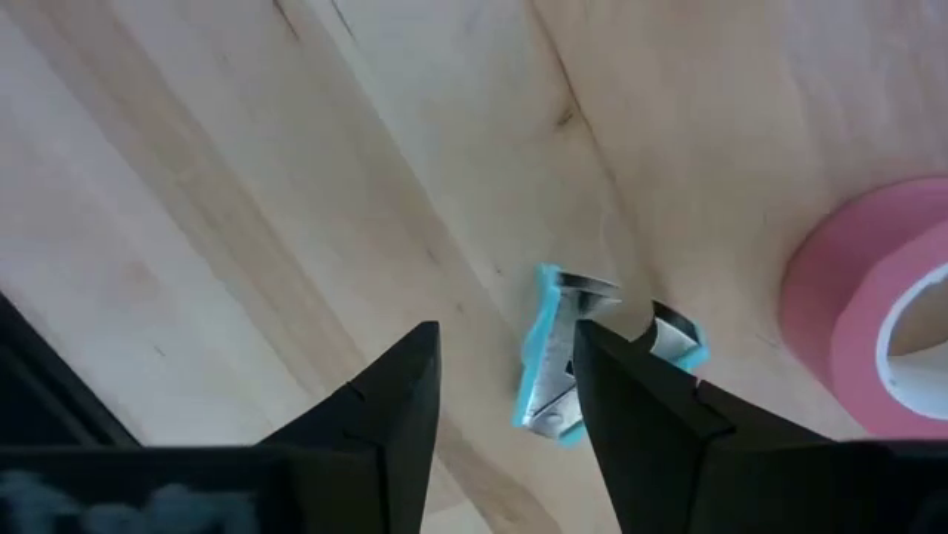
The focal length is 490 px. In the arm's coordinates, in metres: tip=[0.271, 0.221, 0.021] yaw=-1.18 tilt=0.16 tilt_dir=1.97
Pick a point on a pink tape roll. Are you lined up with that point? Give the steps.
Pink tape roll: pixel (874, 341)
Going straight down, the gripper lands at: (525, 297)
Error right in the image ≈ 0.076 m
Error up in the image ≈ 0.004 m
Image right, in the arm's axes = (cos(yaw), sin(yaw)) = (cos(-1.18), sin(-1.18)) = (0.381, -0.925)
Image up, in the arm's axes = (-sin(yaw), cos(yaw)) = (0.925, 0.381)
Move = error right × image right + error up × image up = 0.076 × (0.381, -0.925) + 0.004 × (0.925, 0.381) = (0.033, -0.069) m
Target = tip + move = (0.271, 0.221) + (0.033, -0.069) = (0.304, 0.152) m
Distance to move = √(0.033² + (-0.069)²) = 0.076 m
Lined up (within 0.02 m)? 0.076 ≥ 0.02, so no
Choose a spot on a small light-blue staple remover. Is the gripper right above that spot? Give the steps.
Small light-blue staple remover: pixel (551, 364)
Going straight down, the gripper lands at: (525, 297)
Error right in the image ≈ 0.009 m
Error up in the image ≈ -0.018 m
Image right, in the arm's axes = (cos(yaw), sin(yaw)) = (cos(-1.18), sin(-1.18)) = (0.381, -0.925)
Image up, in the arm's axes = (-sin(yaw), cos(yaw)) = (0.925, 0.381)
Move = error right × image right + error up × image up = 0.009 × (0.381, -0.925) + (-0.018) × (0.925, 0.381) = (-0.013, -0.015) m
Target = tip + move = (0.271, 0.221) + (-0.013, -0.015) = (0.258, 0.206) m
Distance to move = √((-0.013)² + (-0.015)²) = 0.01985 m
Lined up (within 0.02 m)? 0.01985 < 0.02, so yes
